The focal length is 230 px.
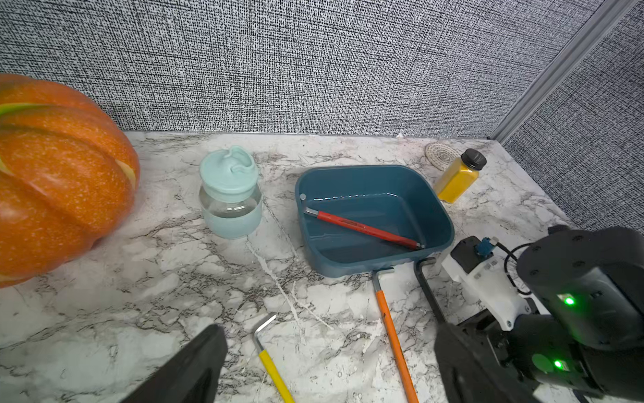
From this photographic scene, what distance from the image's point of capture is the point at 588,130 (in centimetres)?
54.5

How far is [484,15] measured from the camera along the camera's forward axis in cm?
46.8

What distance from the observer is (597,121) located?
53.1 centimetres

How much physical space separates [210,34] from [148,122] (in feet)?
0.64

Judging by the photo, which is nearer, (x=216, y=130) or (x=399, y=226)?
(x=399, y=226)

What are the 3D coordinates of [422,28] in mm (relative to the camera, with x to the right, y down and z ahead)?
(199, -321, 455)

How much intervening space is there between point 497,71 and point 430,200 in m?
0.44

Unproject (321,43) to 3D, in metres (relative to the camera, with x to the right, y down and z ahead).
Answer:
(0.000, -0.274, 0.429)

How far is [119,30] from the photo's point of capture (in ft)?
1.14

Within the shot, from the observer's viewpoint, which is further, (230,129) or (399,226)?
(230,129)

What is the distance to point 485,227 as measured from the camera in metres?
0.46

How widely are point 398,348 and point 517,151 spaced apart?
711 mm

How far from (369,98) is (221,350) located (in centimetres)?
54.0

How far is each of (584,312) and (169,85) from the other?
57.8 cm

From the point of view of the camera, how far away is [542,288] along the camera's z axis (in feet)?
0.51

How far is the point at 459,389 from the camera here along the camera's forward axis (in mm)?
77

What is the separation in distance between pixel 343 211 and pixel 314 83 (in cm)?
26.0

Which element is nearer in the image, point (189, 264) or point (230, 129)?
point (189, 264)

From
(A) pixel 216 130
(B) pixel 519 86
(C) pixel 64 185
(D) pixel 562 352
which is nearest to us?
(D) pixel 562 352

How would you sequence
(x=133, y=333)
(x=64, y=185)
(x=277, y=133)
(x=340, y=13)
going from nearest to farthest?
(x=64, y=185) → (x=133, y=333) → (x=340, y=13) → (x=277, y=133)

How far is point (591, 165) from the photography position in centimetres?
54.3

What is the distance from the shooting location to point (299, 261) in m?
0.34

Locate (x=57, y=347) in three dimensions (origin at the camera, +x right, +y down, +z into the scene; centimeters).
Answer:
(-26.4, 13.6, 23.3)
